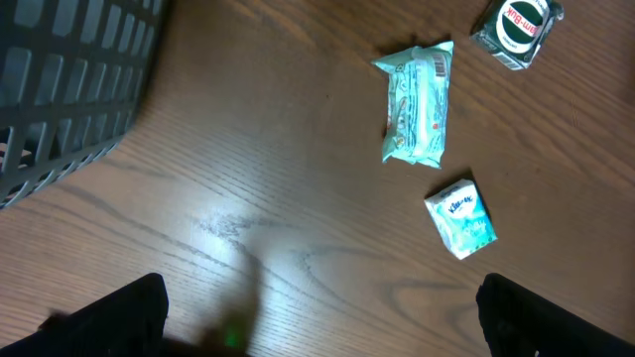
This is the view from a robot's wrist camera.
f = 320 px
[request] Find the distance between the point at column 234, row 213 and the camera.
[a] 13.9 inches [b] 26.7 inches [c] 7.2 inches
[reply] a
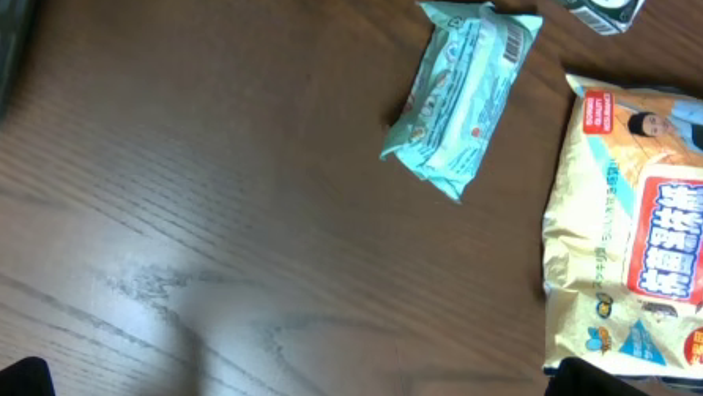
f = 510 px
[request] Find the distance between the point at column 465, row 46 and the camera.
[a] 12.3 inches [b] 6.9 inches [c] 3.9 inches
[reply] a
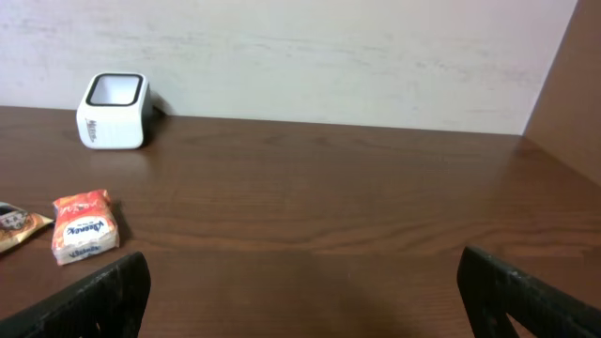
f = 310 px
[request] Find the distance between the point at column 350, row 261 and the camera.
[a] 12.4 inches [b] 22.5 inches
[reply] a
